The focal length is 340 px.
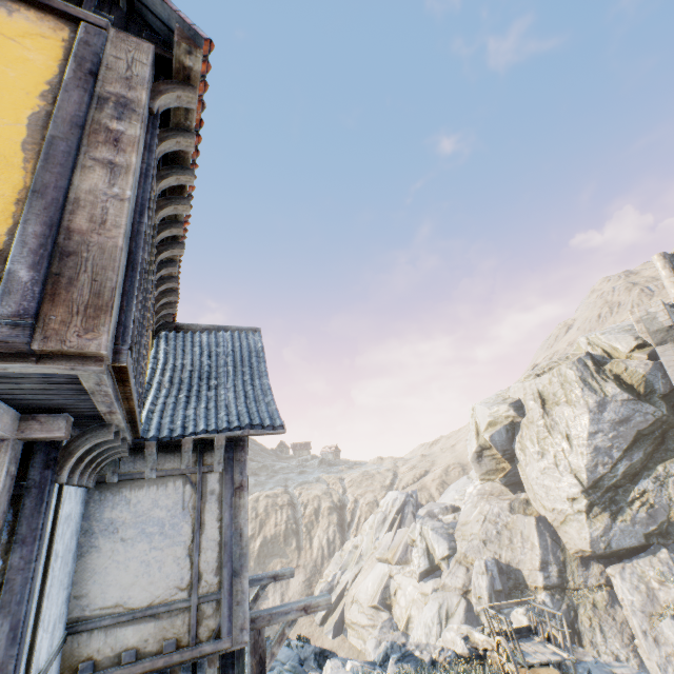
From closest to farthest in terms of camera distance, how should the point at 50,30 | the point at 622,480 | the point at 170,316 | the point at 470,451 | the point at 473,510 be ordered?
the point at 50,30 → the point at 170,316 → the point at 622,480 → the point at 473,510 → the point at 470,451

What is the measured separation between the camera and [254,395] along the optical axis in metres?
6.74

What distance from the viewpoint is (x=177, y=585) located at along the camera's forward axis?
4.96 meters

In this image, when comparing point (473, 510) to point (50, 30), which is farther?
point (473, 510)

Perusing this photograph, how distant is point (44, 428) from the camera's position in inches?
113

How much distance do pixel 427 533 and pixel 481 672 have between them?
2604 cm

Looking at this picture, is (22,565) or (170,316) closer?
(22,565)

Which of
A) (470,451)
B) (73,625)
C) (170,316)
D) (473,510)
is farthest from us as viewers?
(470,451)

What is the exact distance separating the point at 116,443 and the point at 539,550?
33.0 metres

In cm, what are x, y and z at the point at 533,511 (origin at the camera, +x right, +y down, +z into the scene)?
(1733, 1538, 2973)

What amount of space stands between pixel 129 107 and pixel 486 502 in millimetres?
39294

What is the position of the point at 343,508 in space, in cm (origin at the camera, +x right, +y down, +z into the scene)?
(114, 2844, 5600)

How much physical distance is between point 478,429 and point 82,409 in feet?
134

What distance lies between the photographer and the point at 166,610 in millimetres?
4781

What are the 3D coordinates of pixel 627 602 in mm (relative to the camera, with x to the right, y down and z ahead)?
(18429, 16891, 21406)

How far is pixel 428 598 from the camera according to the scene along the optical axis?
29.5m

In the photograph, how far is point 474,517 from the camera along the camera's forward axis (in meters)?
33.0

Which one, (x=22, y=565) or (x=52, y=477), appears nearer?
(x=22, y=565)

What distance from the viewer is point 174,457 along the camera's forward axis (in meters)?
5.57

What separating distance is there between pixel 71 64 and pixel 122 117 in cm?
51

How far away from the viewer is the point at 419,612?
29.1m

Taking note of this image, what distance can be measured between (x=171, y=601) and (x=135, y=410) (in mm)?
3441

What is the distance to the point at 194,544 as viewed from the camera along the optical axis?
519 centimetres
